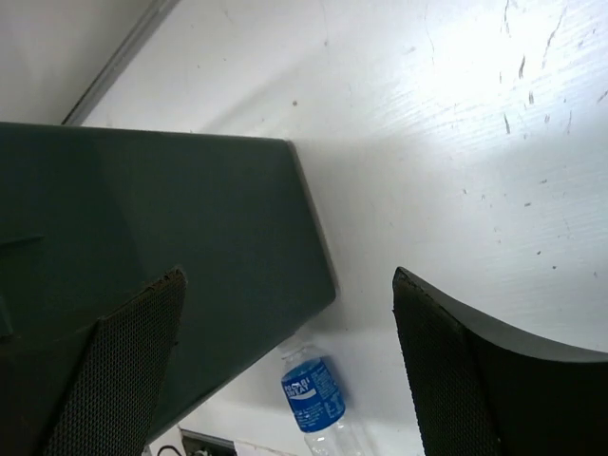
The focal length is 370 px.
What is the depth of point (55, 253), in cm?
22.0
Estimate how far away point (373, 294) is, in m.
0.425
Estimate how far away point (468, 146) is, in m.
0.329
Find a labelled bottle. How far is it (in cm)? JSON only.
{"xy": [311, 389], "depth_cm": 45.2}
